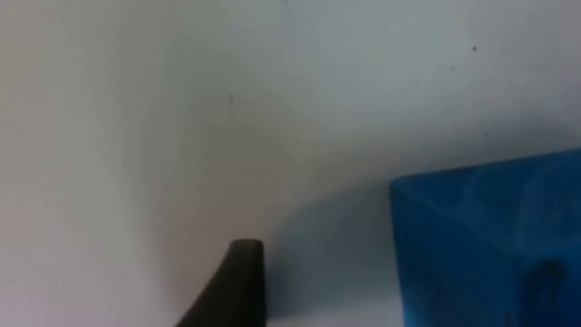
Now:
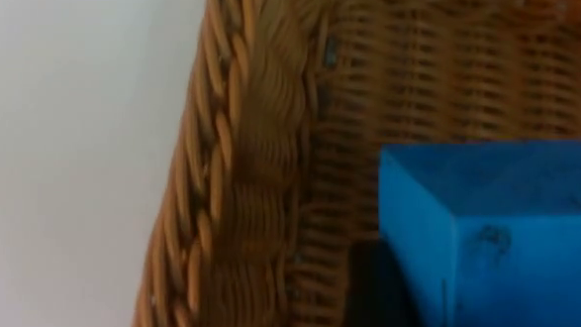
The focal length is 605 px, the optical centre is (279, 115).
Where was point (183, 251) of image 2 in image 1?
out of view
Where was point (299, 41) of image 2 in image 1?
out of view
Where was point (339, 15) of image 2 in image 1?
out of view
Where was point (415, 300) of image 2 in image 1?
on the gripper
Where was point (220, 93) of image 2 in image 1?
out of view
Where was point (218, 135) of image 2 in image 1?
out of view
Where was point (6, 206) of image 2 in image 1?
out of view
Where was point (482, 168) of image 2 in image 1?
on the gripper
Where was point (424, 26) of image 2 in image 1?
out of view
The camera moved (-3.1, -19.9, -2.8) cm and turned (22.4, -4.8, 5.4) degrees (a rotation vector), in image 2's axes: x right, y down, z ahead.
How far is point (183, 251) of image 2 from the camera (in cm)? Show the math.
In image 1: out of view, so can't triangulate
Depth by eye ≈ 13.8 cm
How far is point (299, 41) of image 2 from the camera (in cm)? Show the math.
In image 1: out of view, so can't triangulate
Depth by eye ≈ 19.8 cm
